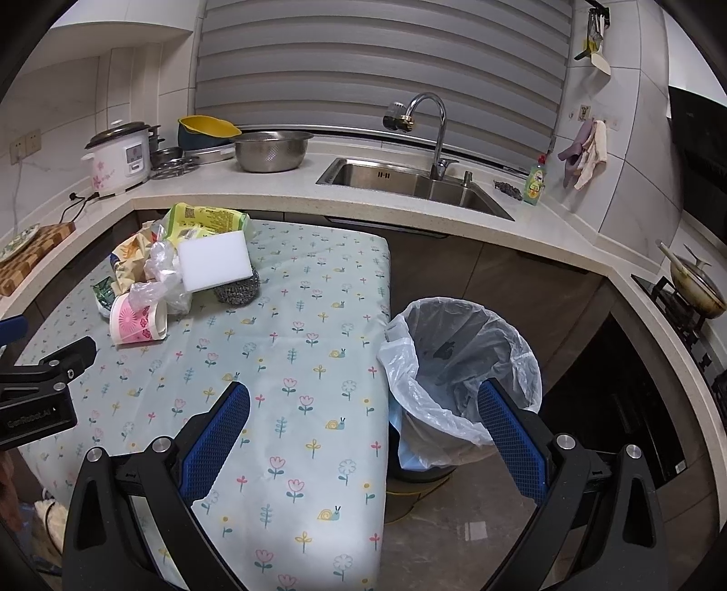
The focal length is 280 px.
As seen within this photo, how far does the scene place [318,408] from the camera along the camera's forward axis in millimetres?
291

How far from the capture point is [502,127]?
951mm

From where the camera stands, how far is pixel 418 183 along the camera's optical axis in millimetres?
1025

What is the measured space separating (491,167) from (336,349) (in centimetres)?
116.7

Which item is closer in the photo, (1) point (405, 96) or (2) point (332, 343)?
(2) point (332, 343)

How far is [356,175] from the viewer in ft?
3.346

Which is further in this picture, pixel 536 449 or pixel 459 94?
pixel 459 94

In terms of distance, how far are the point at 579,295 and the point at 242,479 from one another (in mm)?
1021

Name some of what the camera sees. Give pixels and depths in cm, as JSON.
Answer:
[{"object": "bin", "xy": [473, 364], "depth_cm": 51.3}]

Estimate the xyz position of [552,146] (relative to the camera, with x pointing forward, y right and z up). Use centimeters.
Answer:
(94.6, 87.8, 74.8)

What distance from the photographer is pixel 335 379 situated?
1.060ft

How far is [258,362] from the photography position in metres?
0.325

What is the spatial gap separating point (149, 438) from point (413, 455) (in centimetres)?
32.3

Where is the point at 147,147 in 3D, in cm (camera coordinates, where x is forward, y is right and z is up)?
(62.9, -74.8, 54.5)

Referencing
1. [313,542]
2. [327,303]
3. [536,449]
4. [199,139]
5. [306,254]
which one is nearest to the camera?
[536,449]

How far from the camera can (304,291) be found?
17.50 inches

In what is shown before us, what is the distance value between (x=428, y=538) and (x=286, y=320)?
0.898m

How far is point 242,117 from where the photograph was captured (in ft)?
3.141
